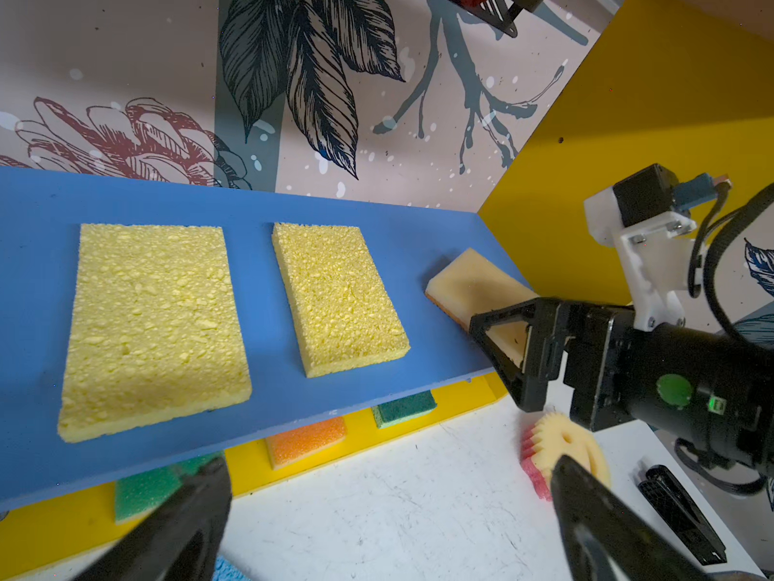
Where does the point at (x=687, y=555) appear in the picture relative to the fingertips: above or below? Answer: Below.
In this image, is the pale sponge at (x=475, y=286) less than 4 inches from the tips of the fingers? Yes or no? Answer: No.
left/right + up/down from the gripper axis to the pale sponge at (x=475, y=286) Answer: Right by 3.3 inches and down by 2.0 inches.
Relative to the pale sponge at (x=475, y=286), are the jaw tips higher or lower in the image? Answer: Lower.
